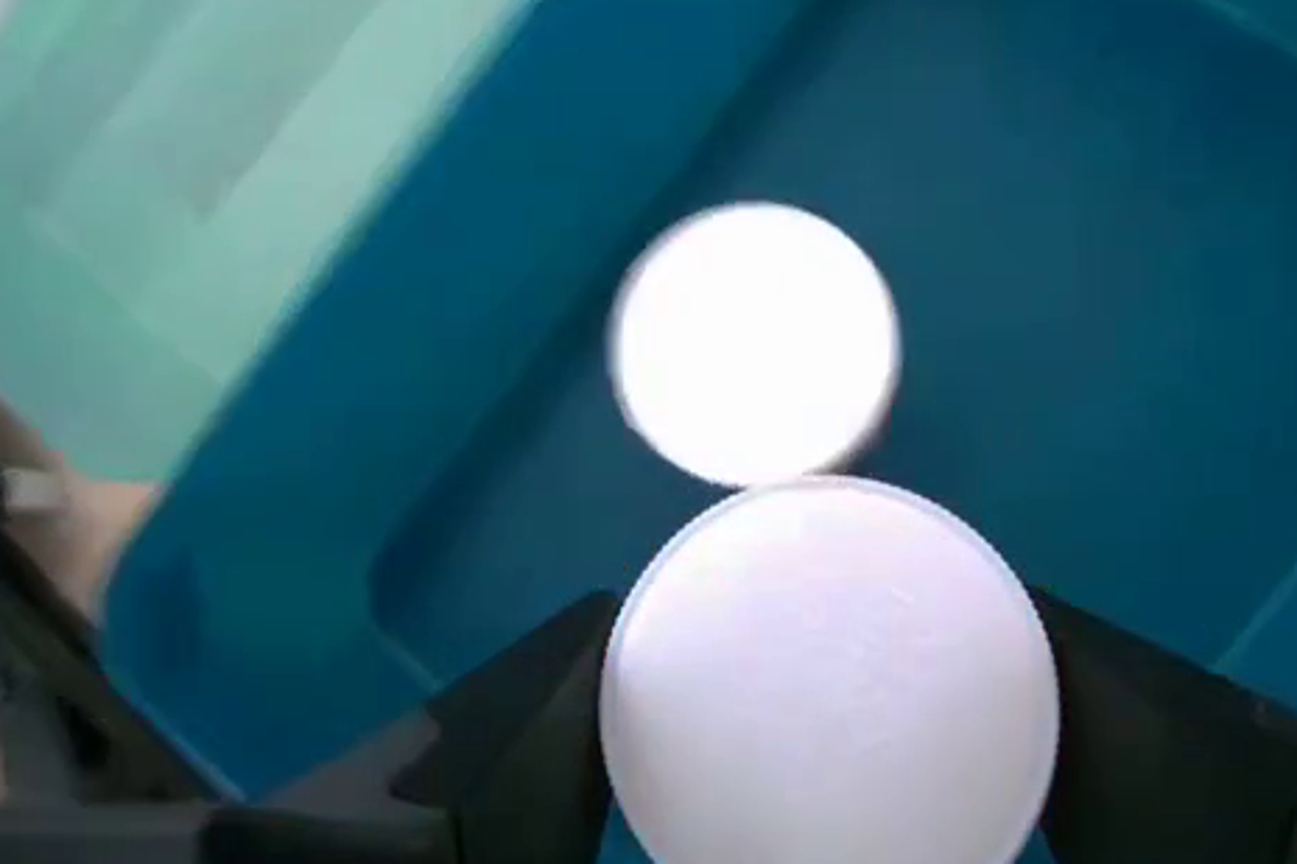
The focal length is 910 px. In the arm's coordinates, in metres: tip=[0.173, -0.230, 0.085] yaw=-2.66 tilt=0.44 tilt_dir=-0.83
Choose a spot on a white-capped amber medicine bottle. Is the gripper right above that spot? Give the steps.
White-capped amber medicine bottle: pixel (831, 711)
Spot straight below the gripper: (804, 628)
Offset right in the image ≈ 0.003 m
Offset up in the image ≈ -0.006 m
Image right, in the arm's axes = (cos(yaw), sin(yaw)) = (cos(-2.66), sin(-2.66)) = (-0.886, -0.463)
Image up, in the arm's axes = (-sin(yaw), cos(yaw)) = (0.463, -0.886)
Move = offset right * image right + offset up * image up = 0.003 * (-0.886, -0.463) + (-0.006) * (0.463, -0.886) = (-0.005, 0.004) m
Goal = tip + move = (0.173, -0.230) + (-0.005, 0.004) = (0.168, -0.226) m
Length of the move = sqrt((-0.005)^2 + 0.004^2) = 0.006 m
Lined up (within 0.02 m)? 0.006 < 0.02, so yes
